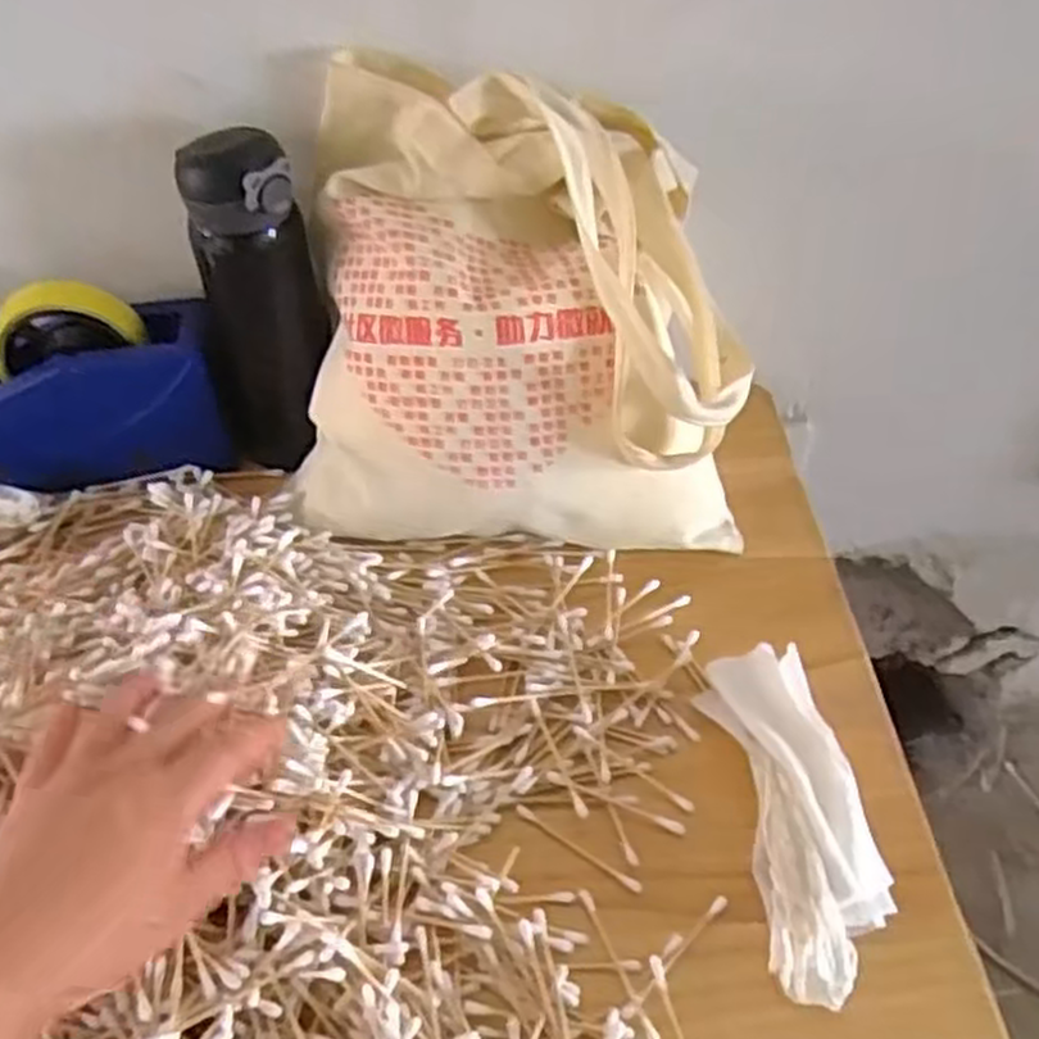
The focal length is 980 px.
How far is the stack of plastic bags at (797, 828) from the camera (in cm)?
48.0
